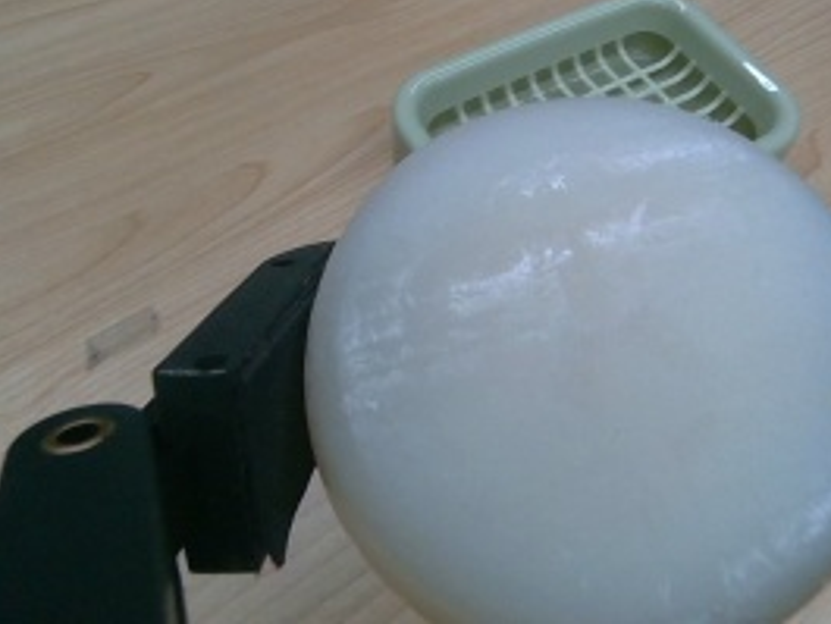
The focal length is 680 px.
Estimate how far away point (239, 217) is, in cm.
22.3
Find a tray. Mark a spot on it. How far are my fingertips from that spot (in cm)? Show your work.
Where the fingertips would meet: at (573, 287), depth ~ 11.2 cm
Tray: at (600, 67), depth ~ 24.8 cm
Forward = object depth - fingertip depth = 24.8 - 11.2 = 13.6 cm
Right of the fingertips ~ 2.3 cm
Down from the fingertips ~ -7.2 cm
Total distance = sqrt(forward**2 + right**2 + down**2) = sqrt(13.6**2 + 2.3**2 + (-7.2)**2) = 15.6 cm
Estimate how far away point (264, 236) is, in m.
0.221
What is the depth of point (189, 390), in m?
0.065
